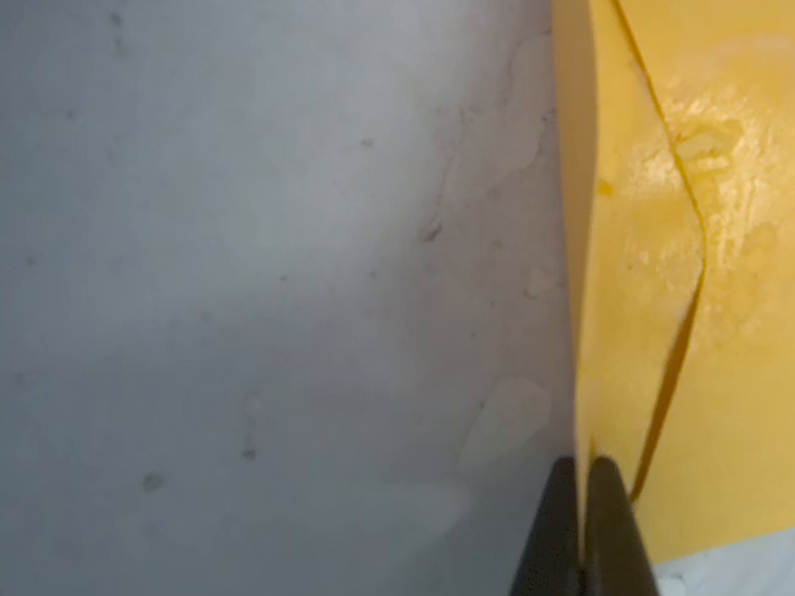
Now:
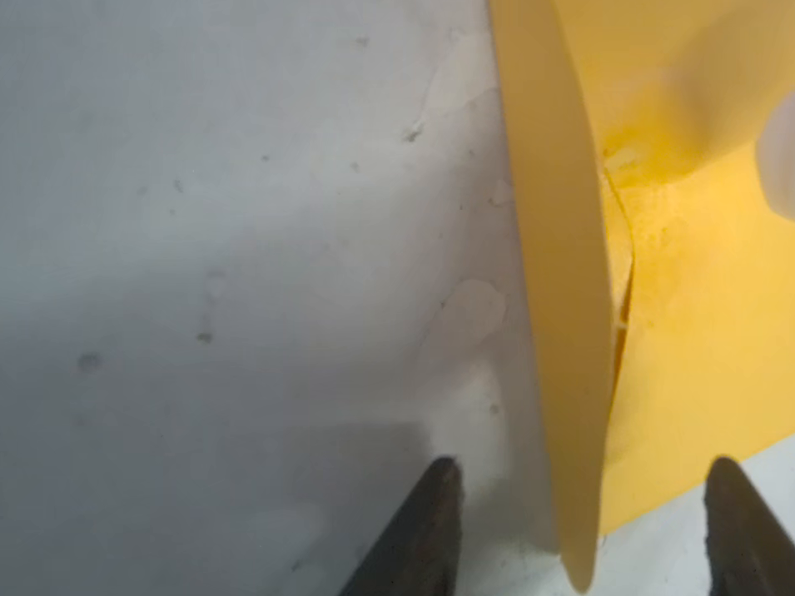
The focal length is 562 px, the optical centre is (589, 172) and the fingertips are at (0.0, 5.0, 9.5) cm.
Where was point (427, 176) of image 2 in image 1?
[451, 274]
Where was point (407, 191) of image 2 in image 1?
[431, 293]
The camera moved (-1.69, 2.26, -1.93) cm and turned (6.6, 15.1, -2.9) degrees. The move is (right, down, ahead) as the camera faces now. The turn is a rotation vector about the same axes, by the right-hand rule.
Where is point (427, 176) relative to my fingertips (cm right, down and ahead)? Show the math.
In image 1: (451, 274)
Lens distortion: small
With the camera's turn undone = (451, 274) rotated by (-6.6, -15.1, 2.9) degrees = (264, 346)
Shift in y = 346 - 176 = 170 px
Pixels from centre = 346 - 172 = 174 px
Depth = (focal length * move down - pixels from centre * move ahead) / shift = (562 * 2.26 - 174 * (-1.93)) / 170 = (1270.12 - (-335.82)) / 170 = 1605.94 / 170 = 9.4 cm
Right of the camera = (x - centre x) * depth / focal length = (427 - 589) * 9.4 / 562 = -2.7 cm
Down from the camera = (y - centre y) * depth / focal length = (176 - 172) * 9.4 / 562 = 0.1 cm
Offset = (right, down, depth) - fingertips = (-2.7, 0.1, 9.4) - (0.0, 5.0, 9.5) = (-2.7, -4.9, -0.1) cm
Is that point where the fingertips would close? no
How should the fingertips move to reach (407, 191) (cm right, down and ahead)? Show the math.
In image 1: (431, 293)
Lens distortion: small
With the camera's turn undone = (431, 293) rotated by (-6.6, -15.1, 2.9) degrees = (236, 369)
Shift in y = 369 - 191 = 178 px
Pixels from centre = 369 - 172 = 197 px
Depth = (focal length * move down - pixels from centre * move ahead) / shift = (562 * 2.26 - 197 * (-1.93)) / 178 = (1270.12 - (-380.21)) / 178 = 1650.33 / 178 = 9.3 cm
Right of the camera = (x - centre x) * depth / focal length = (407 - 589) * 9.3 / 562 = -3.0 cm
Down from the camera = (y - centre y) * depth / focal length = (191 - 172) * 9.3 / 562 = 0.3 cm
Offset = (right, down, depth) - fingertips = (-3.0, 0.3, 9.3) - (0.0, 5.0, 9.5) = (-3.0, -4.7, -0.2) cm
Is that point where the fingertips would close? no
